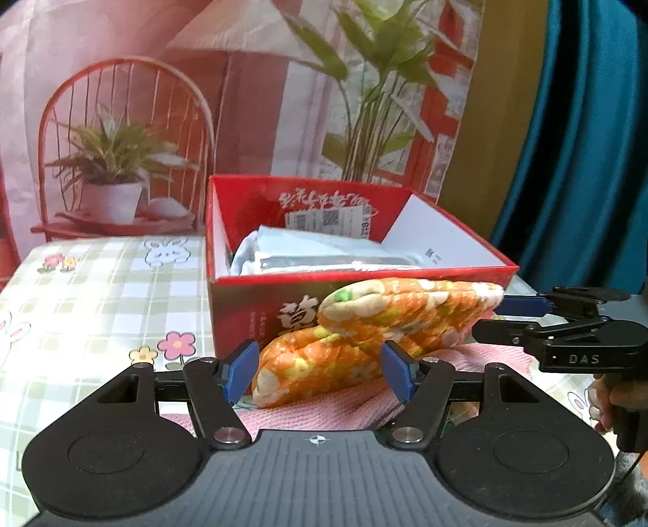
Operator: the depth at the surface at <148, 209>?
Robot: It's about 0.518 metres away.
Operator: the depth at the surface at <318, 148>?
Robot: It's about 0.542 metres away.
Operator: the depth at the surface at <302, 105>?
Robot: It's about 0.486 metres away.
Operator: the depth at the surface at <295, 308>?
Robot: It's about 0.192 metres away.
